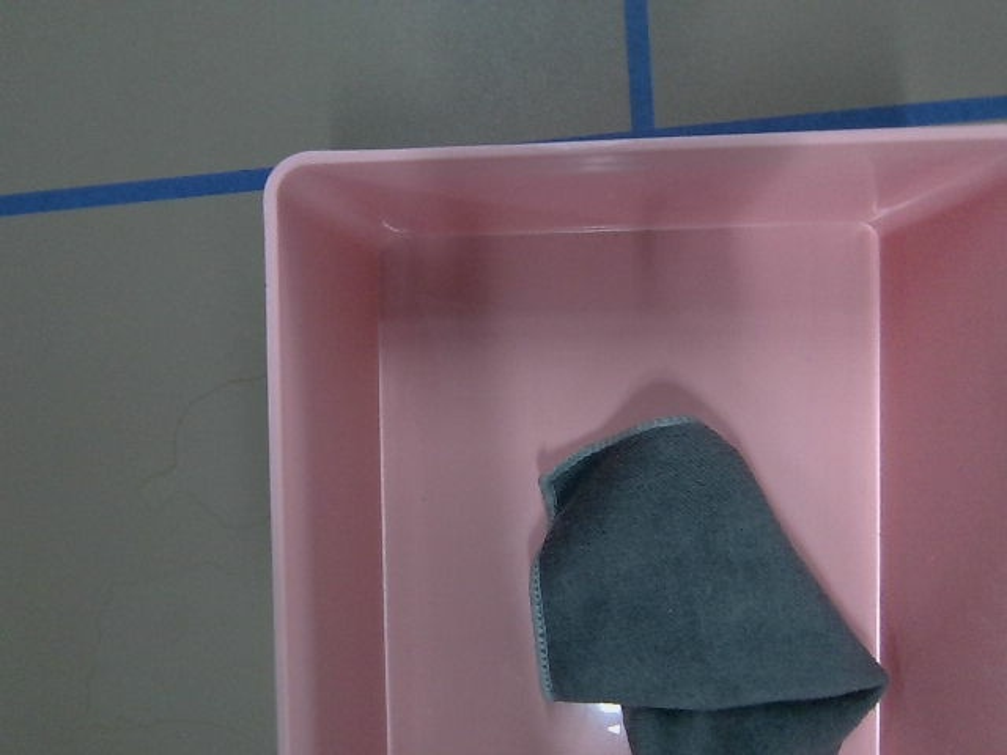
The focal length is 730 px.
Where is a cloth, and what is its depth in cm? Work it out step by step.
Pixel: (680, 612)
Endpoints: (559, 700), (791, 546)
Apparent size = sqrt((791 - 559)^2 + (700 - 546)^2) = 278 px
Actual size: about 11.7 cm
Depth = focal length * actual size / apparent size = 730 * 11.7 / 278 = 30.7 cm
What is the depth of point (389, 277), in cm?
33.5
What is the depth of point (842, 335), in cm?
32.1
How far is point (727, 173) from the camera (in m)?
0.252
